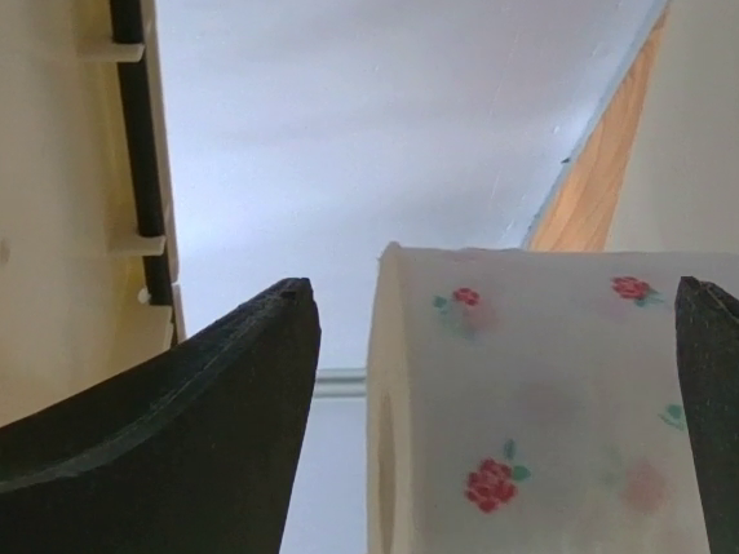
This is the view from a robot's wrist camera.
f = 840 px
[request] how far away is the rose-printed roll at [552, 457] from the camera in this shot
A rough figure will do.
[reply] About 161 millimeters.
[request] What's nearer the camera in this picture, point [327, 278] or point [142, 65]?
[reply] It's point [142, 65].
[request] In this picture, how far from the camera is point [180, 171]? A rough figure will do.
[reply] Looks like 591 millimeters.
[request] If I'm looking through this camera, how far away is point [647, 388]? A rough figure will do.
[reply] Its depth is about 166 millimeters.
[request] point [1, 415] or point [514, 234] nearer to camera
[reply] That would be point [1, 415].
